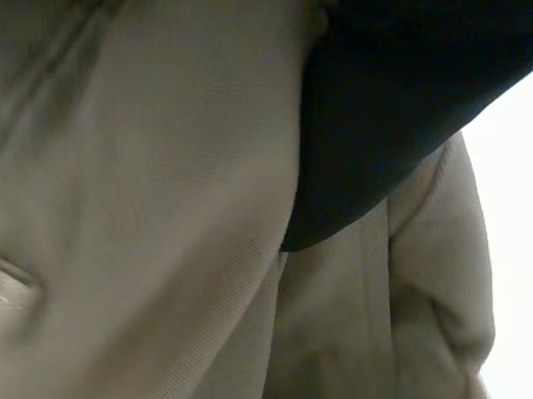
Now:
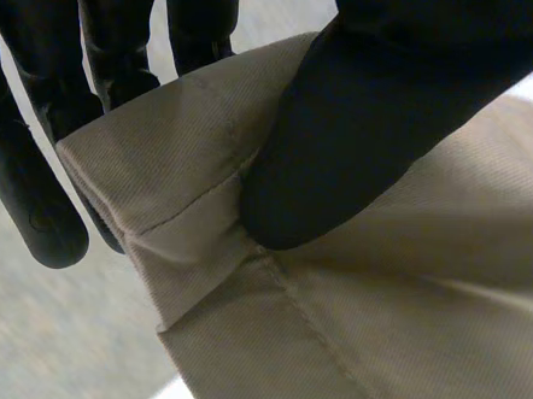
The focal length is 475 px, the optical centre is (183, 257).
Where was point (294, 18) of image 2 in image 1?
out of view
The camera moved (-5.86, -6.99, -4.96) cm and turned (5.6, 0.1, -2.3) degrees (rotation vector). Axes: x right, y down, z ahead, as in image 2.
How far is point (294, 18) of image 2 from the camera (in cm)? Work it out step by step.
In image 1: out of view, so can't triangulate
Depth ≈ 71.5 cm
